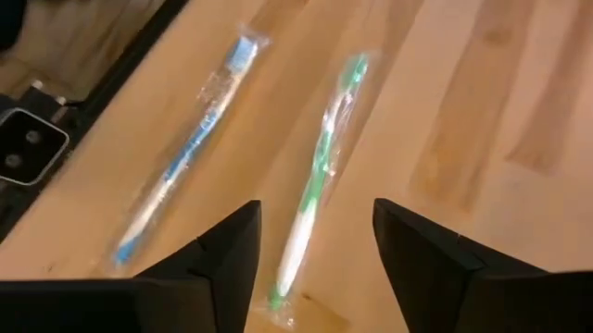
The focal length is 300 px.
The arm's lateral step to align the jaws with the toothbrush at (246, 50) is five centimetres to the left.
